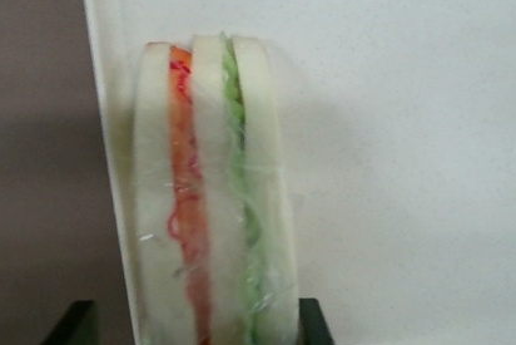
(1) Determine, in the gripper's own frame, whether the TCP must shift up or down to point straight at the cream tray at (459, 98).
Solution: To aim directly at the cream tray at (459, 98), the end effector must shift, in its own frame, up.
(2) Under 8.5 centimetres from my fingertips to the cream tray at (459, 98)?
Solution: No.
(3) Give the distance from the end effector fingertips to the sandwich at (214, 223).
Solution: From the fingertips, the distance to the sandwich at (214, 223) comes to 3.8 centimetres.
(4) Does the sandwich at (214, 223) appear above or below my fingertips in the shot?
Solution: The sandwich at (214, 223) appears above the fingertips in the shot.
